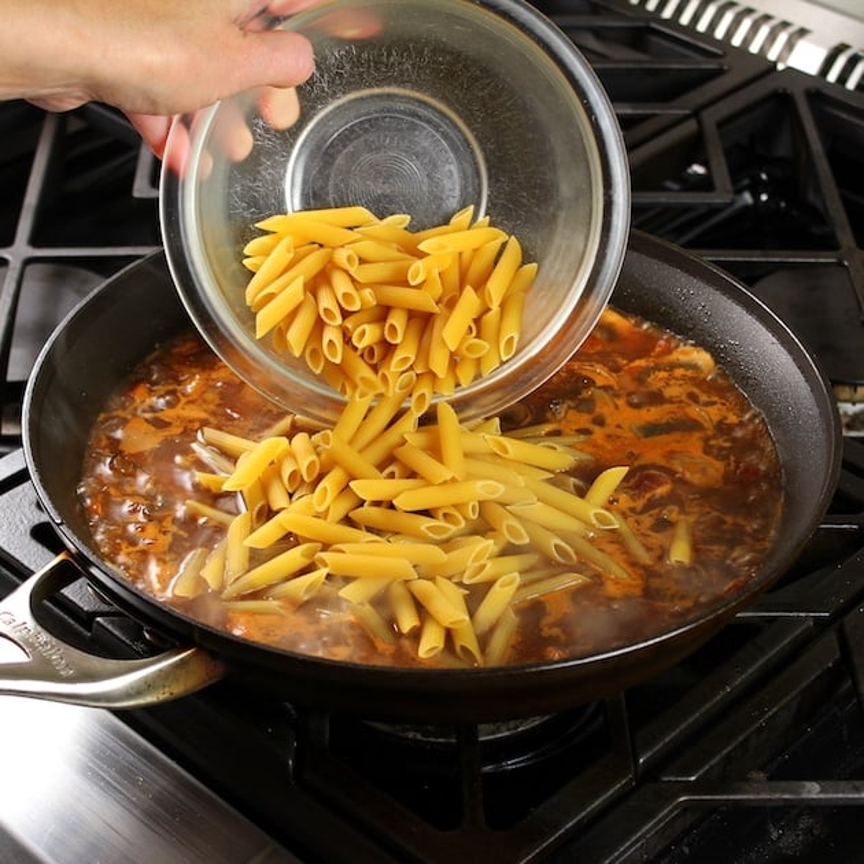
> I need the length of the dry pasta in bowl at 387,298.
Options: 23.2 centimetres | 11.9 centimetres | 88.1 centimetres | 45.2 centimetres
11.9 centimetres
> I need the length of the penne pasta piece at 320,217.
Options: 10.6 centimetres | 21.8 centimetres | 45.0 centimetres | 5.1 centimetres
5.1 centimetres
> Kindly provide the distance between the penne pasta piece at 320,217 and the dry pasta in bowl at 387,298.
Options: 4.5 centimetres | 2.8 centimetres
4.5 centimetres
